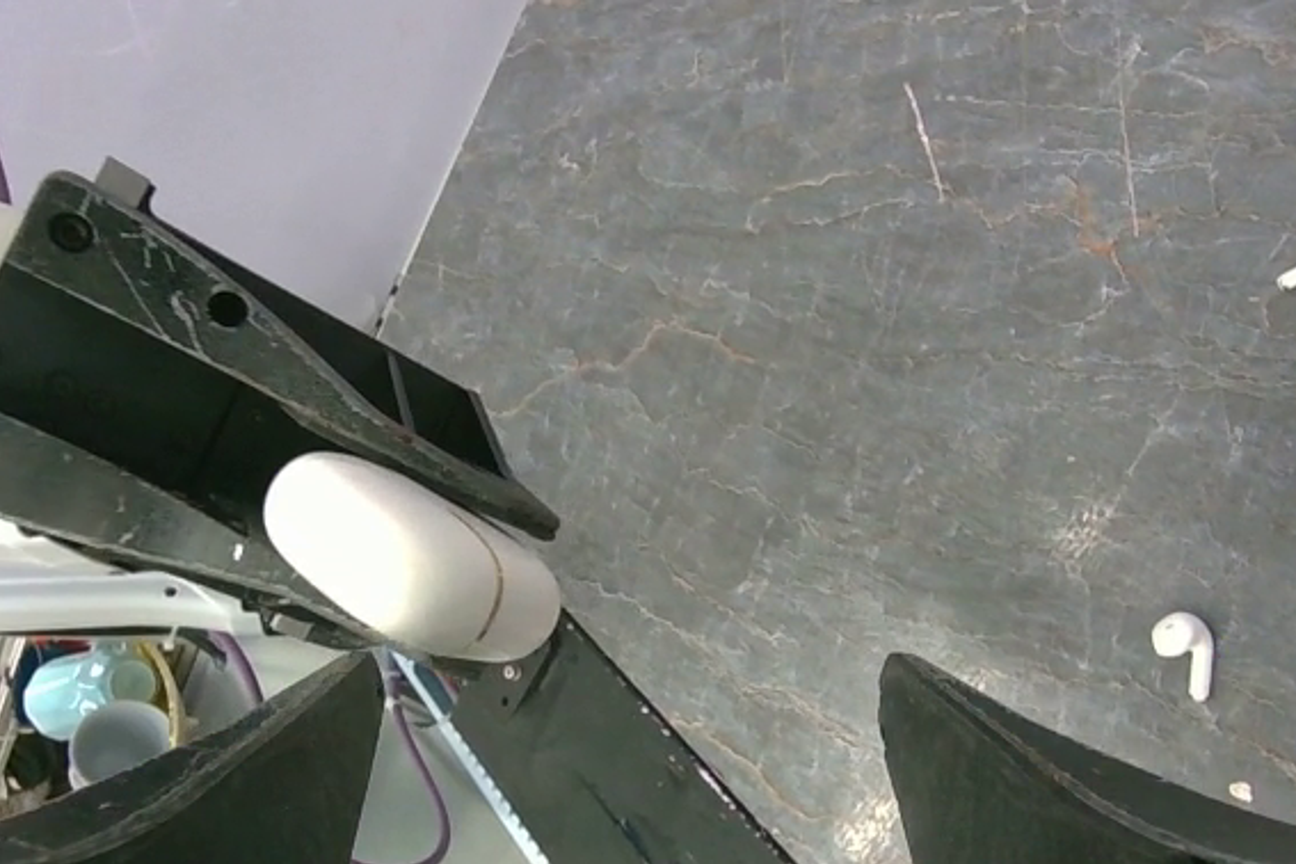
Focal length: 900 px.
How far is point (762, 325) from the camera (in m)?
0.469
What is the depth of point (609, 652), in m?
0.513
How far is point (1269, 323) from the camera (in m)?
0.320
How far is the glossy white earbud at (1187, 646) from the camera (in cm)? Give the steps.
True size ≈ 2.6 cm
Opposite edges: (1164, 617), (1211, 676)
Size in the image = √((1211 - 1164)² + (676 - 617)²) = 75 px
Depth = focal length · true size / size in the image = 900 · 2.6 / 75 = 31.2 cm
